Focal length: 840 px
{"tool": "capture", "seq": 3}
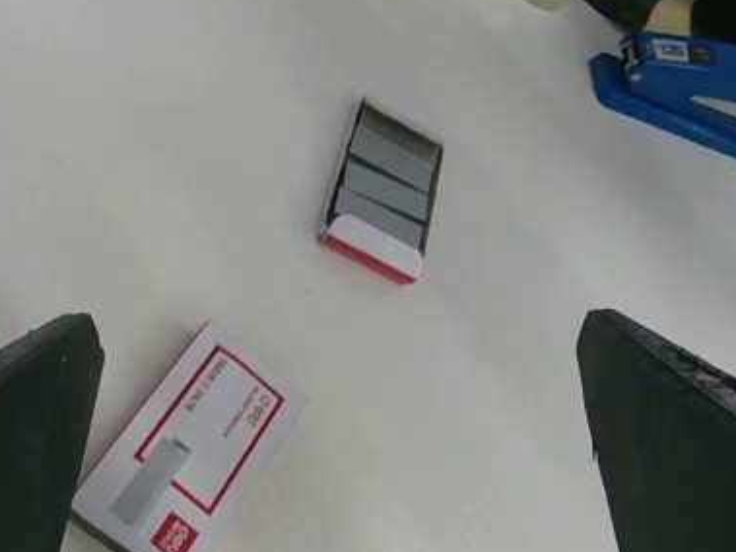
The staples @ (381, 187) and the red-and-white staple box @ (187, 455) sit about 13 cm from each other.
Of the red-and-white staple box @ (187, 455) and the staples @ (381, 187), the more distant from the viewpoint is the staples.
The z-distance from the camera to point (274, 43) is 34 cm.
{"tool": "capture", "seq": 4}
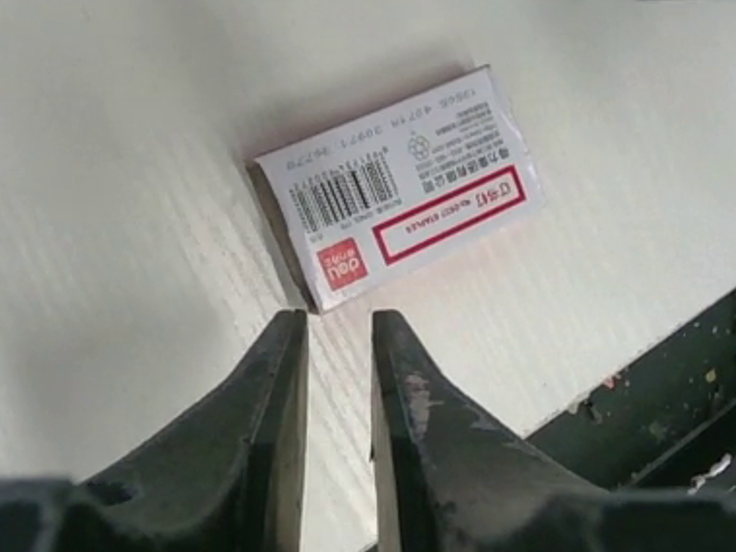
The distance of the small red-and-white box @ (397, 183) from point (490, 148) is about 3 cm.
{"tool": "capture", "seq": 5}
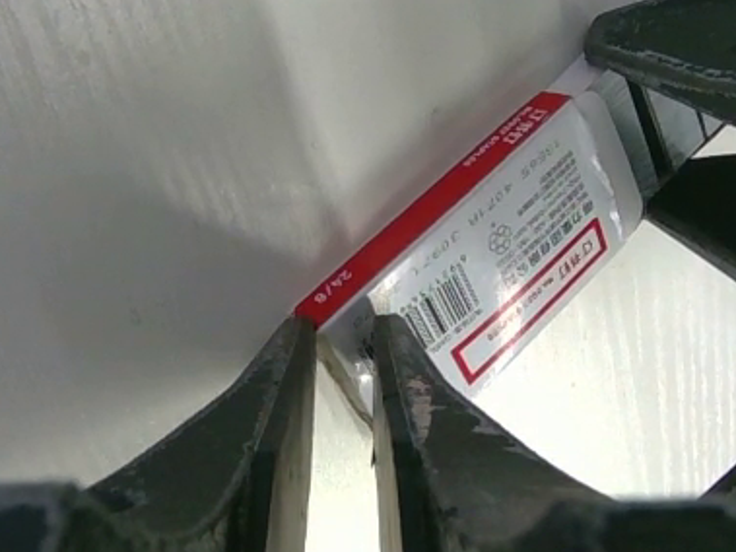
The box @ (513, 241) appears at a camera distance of 16 cm.
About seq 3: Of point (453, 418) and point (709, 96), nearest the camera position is point (453, 418).
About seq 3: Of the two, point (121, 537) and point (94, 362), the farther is point (121, 537).
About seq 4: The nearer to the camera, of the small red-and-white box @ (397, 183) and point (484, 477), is point (484, 477).
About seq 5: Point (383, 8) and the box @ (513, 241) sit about 5 cm from each other.
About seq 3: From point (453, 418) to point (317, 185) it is 10 cm.
